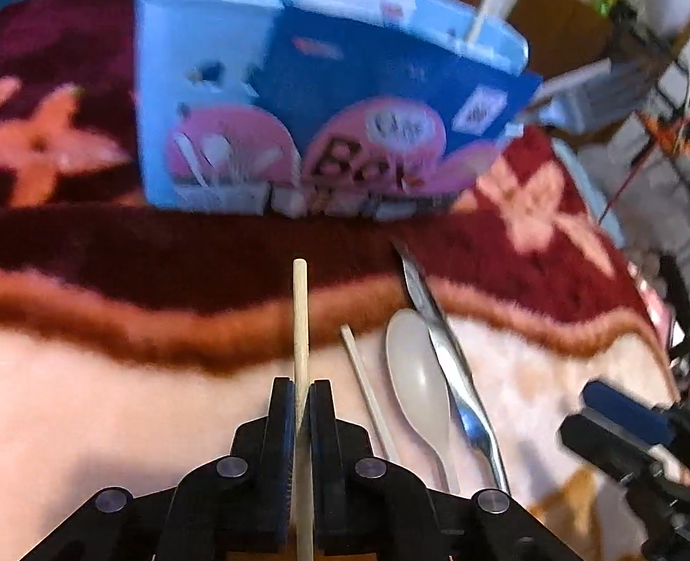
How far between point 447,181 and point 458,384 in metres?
0.104

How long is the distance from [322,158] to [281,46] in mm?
57

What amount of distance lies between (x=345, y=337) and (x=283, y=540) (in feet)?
0.321

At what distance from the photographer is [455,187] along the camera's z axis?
211mm

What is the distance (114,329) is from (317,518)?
0.105 m

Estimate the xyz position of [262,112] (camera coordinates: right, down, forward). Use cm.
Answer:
(-2.9, -6.1, 13.0)

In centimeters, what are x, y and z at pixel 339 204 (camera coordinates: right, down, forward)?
(-0.2, -3.8, 19.1)

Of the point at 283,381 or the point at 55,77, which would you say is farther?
the point at 55,77

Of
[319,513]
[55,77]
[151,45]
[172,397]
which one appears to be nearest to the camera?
[319,513]

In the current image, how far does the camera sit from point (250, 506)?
0.069 m

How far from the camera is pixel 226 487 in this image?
7.0cm

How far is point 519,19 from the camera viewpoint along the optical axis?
95.7 cm

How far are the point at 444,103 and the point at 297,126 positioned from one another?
60 mm

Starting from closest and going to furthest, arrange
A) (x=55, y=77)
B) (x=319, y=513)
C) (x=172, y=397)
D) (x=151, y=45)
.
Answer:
(x=319, y=513) → (x=151, y=45) → (x=172, y=397) → (x=55, y=77)

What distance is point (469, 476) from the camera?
0.148 meters

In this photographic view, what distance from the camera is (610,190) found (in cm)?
51.3

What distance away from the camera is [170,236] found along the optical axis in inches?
6.15

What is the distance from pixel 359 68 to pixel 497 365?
149mm

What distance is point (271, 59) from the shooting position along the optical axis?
112mm

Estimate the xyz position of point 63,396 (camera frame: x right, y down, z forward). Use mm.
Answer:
(-99, 41, 108)

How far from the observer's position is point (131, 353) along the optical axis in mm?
126

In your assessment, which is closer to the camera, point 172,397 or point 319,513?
point 319,513

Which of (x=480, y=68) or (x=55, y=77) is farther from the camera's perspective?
(x=55, y=77)
